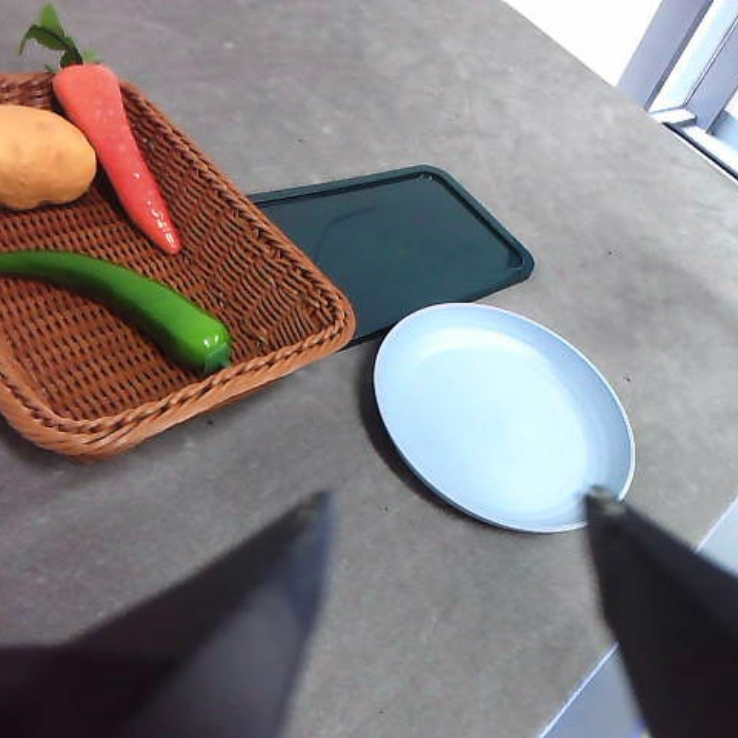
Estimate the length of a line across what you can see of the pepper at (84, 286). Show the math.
Physical span ≈ 14.5 cm
Edge pixels: (6, 252), (231, 350)
Span in pixels = √((231 − 6)² + (350 − 252)²) = 245 px
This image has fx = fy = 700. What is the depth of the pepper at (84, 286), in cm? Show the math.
Distance = focal length × physical span / span in pixels = 700 × 14.5 / 245 = 41.4 cm
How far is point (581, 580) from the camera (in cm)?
44.5
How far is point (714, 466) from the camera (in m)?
0.569
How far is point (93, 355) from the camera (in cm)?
40.6
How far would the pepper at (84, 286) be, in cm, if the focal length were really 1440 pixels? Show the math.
Distance = focal length × physical span / span in pixels = 1440 × 14.5 / 245 = 85.2 cm
